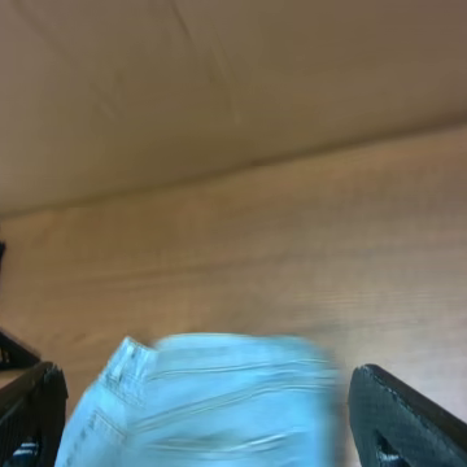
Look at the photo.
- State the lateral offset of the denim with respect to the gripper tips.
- Right by 5.1 cm.
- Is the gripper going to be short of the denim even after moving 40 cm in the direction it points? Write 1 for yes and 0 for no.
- 0
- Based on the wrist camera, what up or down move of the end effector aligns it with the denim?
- Down by 24.3 cm.
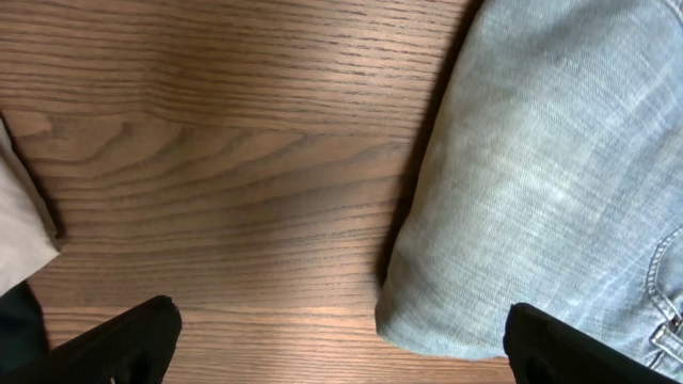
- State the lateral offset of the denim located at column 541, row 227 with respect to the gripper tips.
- Right by 11.2 cm.
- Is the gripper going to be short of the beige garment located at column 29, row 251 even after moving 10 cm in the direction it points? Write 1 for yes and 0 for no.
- 0
